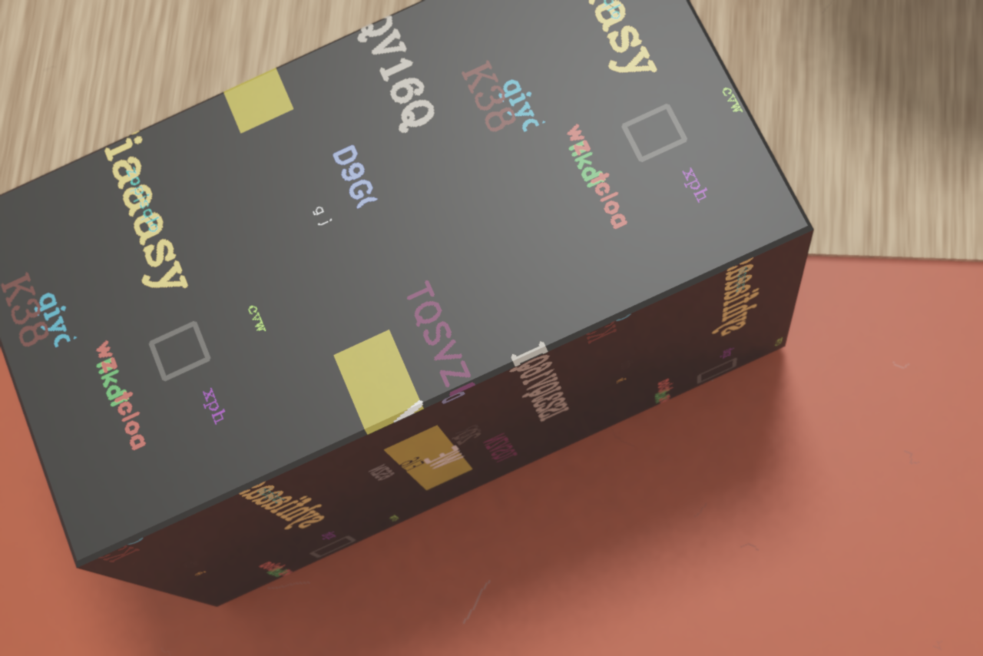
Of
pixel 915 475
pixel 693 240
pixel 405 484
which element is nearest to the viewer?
pixel 693 240

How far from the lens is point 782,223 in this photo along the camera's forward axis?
23.5cm

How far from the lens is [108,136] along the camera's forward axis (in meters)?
0.340

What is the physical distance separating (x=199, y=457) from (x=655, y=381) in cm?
9.3

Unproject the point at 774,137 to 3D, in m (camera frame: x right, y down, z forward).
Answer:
(0.061, -0.041, 0.319)

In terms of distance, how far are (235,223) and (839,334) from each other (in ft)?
0.430

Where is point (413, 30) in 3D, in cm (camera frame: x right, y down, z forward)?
(-1.3, -5.1, 25.3)

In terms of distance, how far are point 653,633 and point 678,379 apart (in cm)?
5.1

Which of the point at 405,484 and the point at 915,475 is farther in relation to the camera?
the point at 915,475

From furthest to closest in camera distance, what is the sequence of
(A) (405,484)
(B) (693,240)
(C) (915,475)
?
(C) (915,475)
(A) (405,484)
(B) (693,240)

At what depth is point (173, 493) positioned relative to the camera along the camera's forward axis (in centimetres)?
23.6

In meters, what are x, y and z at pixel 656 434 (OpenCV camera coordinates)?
(0.034, 0.022, 0.307)

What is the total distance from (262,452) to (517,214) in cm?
5.6

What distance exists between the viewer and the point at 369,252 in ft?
0.797

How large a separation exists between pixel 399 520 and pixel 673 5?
119 mm

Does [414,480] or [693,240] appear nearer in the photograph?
[693,240]

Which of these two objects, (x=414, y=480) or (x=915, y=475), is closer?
(x=414, y=480)

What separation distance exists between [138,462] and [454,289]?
5.8 cm

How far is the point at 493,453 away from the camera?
0.932 ft

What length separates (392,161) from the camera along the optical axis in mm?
247

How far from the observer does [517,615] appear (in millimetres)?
301

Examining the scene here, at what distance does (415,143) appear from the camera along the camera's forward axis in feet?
0.811

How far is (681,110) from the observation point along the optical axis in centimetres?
24.3
